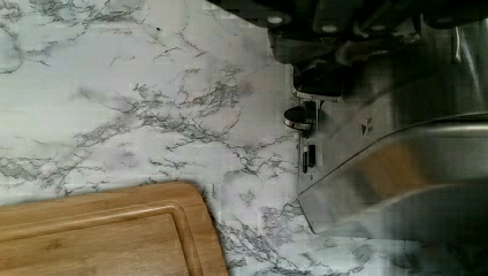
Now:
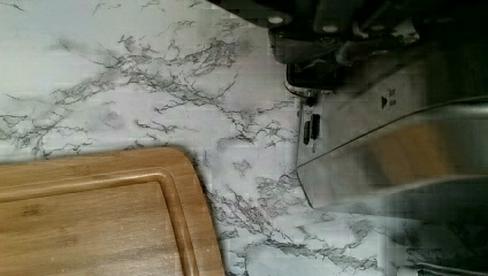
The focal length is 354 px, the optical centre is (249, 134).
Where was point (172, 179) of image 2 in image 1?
[183, 211]
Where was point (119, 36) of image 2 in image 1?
[133, 84]
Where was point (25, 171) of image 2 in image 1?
[50, 208]
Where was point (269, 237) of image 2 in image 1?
[276, 265]
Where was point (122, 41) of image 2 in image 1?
[136, 89]
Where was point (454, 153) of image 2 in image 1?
[423, 167]
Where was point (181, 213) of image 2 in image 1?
[192, 242]
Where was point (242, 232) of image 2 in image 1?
[249, 261]
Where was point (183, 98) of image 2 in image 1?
[192, 136]
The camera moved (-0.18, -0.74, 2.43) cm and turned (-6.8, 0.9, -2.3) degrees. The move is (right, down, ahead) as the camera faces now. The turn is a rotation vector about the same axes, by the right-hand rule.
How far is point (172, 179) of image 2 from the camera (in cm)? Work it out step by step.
Same point in image 1: (183, 211)
Lens distortion: small
Without the rotation = (183, 211) rotated by (6.8, -0.9, 2.3) degrees = (176, 165)
Disparity in y = 165 - 179 = -14 px
Pixels from centre = 165 - 134 = 31 px
Depth = (focal length * move down - pixels from centre * move ahead) / disparity = (354 * (-0.74) - 31 * 2.43) / (-14) = (-261.96 - 75.33) / (-14) = -337.29 / (-14) = 24.1 cm
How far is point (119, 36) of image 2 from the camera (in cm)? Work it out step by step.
Same point in image 1: (133, 84)
Lens distortion: small
Without the rotation = (133, 84) rotated by (6.8, -0.9, 2.3) degrees = (127, 35)
Disparity in x = 127 - 119 = 8 px, too small to triangulate
Depth by eye: about 28.3 cm
